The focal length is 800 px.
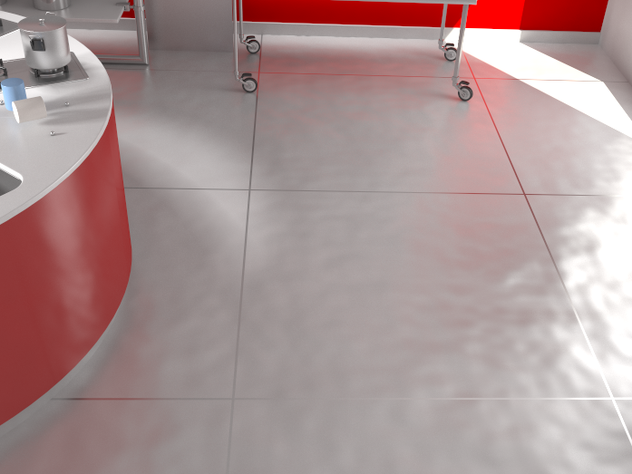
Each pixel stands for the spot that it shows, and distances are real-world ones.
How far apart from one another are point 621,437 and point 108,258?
2091mm

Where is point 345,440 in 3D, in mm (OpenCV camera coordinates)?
(111, 749, 2960)

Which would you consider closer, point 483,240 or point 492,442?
point 492,442

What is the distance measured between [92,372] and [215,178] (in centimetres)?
152

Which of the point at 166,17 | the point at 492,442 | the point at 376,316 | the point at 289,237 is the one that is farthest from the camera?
the point at 166,17

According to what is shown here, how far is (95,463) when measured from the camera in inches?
112

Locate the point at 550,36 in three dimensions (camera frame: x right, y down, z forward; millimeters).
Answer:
(1810, -1544, 6154)

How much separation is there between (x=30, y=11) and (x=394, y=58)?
2480 millimetres

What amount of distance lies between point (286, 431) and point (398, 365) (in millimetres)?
573

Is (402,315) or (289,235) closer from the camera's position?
(402,315)

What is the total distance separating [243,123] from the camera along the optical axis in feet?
16.2

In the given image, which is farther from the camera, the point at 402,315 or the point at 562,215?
the point at 562,215

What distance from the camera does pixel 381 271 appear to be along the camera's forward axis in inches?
149

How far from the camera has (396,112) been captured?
5.12m

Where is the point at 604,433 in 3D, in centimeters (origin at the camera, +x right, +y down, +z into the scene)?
(109, 75, 302)

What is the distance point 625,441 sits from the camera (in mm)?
2988

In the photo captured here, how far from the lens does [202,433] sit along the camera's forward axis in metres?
2.96

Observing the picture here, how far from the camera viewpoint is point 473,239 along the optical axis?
4.02 m

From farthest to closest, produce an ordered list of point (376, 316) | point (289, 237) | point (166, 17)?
point (166, 17)
point (289, 237)
point (376, 316)

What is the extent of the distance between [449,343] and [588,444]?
0.70 m

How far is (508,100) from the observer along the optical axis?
5.33 metres

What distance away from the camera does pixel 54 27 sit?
127 inches

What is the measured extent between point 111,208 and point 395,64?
10.2ft
